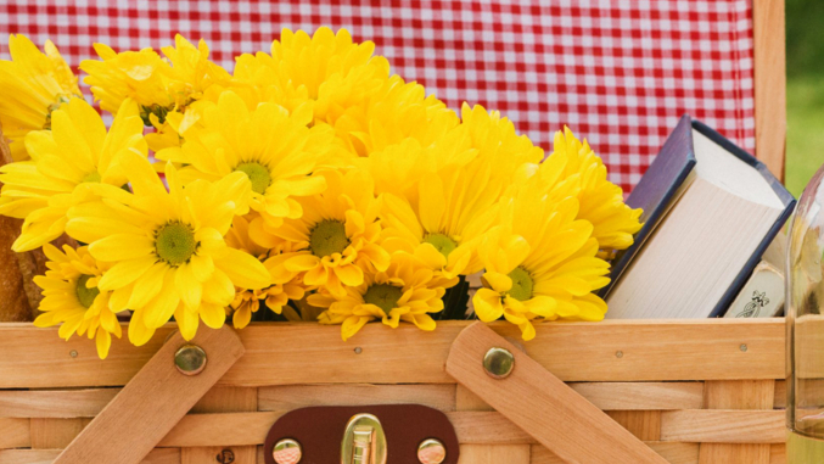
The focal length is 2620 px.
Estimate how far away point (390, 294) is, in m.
0.910
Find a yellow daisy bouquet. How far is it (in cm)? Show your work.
Pixel: (291, 191)
Opposite edges: (7, 165), (637, 228)
Apparent size = sqrt((637 - 7)^2 + (228 - 165)^2) = 633 px
Real size ≈ 21.5 cm
Depth = focal length * real size / apparent size = 2620 * 21.5 / 633 = 89.0 cm
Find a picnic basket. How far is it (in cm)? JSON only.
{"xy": [164, 460], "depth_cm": 91.3}
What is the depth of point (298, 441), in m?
0.911
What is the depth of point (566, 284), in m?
0.905
